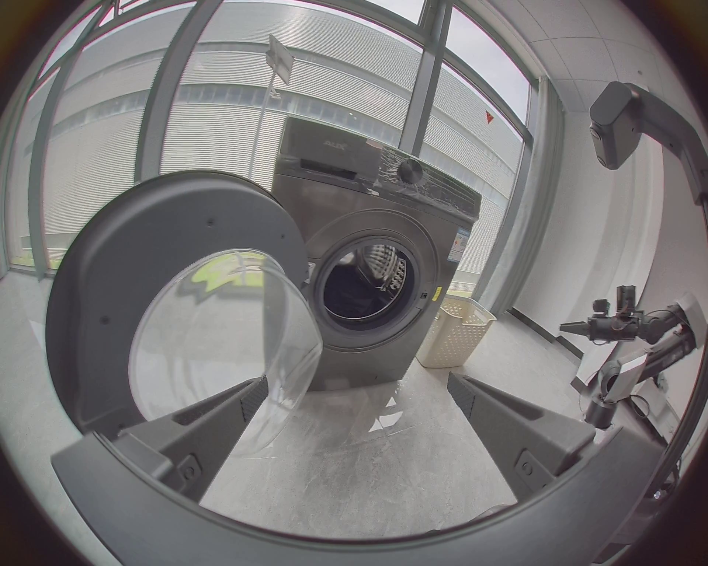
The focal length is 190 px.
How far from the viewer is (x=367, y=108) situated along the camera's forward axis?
895 millimetres

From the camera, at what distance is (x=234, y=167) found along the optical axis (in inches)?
33.12

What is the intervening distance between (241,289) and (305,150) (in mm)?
294

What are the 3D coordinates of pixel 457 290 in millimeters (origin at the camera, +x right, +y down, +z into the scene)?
(1133, 92, 1909)

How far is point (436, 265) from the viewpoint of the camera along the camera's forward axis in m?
0.565

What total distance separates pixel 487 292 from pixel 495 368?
39.41 inches

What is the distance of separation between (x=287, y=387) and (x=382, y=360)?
501 millimetres

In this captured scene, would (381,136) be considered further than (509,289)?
No

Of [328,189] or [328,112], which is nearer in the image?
[328,189]

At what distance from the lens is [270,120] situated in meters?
0.785

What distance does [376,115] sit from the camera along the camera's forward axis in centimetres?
92.9

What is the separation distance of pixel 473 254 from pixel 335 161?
1.856 meters

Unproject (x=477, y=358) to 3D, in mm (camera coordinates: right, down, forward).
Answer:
(838, 514, 1092)

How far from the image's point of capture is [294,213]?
1.251 feet

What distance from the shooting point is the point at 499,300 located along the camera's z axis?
68.22 inches

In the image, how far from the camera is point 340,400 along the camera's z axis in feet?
2.216

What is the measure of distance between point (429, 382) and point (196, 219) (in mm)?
1045

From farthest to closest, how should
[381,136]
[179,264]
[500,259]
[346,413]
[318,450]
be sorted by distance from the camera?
[500,259], [381,136], [346,413], [318,450], [179,264]

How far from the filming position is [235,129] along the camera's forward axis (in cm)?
74.6

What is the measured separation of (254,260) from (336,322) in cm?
37.6

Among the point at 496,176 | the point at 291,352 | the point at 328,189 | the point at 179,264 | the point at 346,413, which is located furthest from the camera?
the point at 496,176

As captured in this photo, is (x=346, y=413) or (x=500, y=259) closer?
(x=346, y=413)

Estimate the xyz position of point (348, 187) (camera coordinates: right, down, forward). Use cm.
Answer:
(-0.9, -20.5, 38.6)
